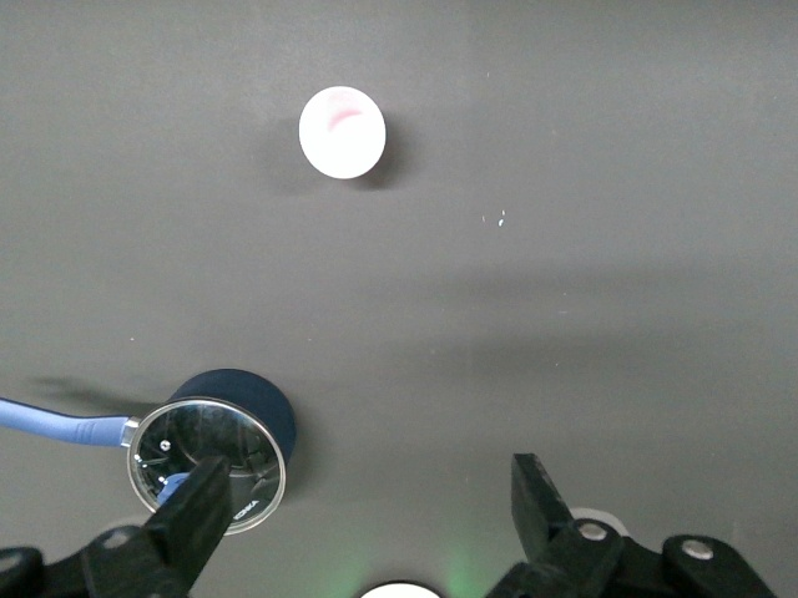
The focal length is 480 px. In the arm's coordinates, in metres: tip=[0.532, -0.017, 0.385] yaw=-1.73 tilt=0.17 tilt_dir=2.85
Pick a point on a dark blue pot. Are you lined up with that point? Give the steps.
Dark blue pot: pixel (256, 405)
Where the gripper would land: (400, 271)
Gap right in the picture ≈ -0.163 m
Gap up in the picture ≈ -0.141 m
Picture right, in the arm's axes = (cos(yaw), sin(yaw)) = (cos(-1.73), sin(-1.73)) = (-0.159, -0.987)
Picture up, in the arm's axes = (-sin(yaw), cos(yaw)) = (0.987, -0.159)
Move = gap right × picture right + gap up × picture up = -0.163 × (-0.159, -0.987) + (-0.141) × (0.987, -0.159) = (-0.113, 0.183) m
Target = tip + move = (0.532, -0.017) + (-0.113, 0.183) = (0.419, 0.166) m
Distance to move = √((-0.113)² + 0.183²) = 0.215 m
Lined up (within 0.02 m)? 0.215 ≥ 0.02, so no
